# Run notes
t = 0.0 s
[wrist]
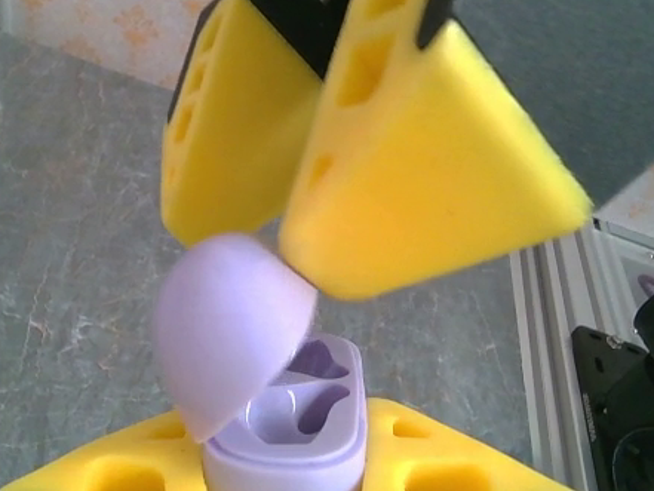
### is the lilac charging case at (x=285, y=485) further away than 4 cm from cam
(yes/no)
yes

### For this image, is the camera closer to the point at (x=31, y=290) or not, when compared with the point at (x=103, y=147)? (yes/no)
yes

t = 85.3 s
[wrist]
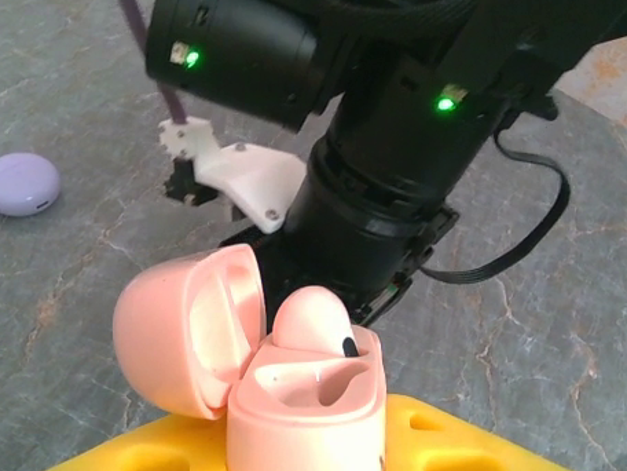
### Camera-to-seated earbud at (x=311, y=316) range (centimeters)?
~8.1 cm

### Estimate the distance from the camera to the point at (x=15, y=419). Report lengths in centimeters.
~27.9 cm

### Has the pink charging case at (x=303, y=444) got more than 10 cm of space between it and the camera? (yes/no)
no

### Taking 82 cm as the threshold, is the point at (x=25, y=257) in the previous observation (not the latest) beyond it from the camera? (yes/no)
no

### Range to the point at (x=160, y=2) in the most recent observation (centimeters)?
~16.4 cm

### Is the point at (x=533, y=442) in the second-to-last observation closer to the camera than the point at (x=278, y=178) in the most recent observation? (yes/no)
no

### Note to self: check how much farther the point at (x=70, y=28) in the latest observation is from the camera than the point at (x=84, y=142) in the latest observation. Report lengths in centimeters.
~8.8 cm

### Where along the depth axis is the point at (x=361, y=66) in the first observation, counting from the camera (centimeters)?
~8.5 cm

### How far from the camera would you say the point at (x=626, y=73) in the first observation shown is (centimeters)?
~8.2 cm

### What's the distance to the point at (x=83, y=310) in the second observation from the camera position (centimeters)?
~32.6 cm

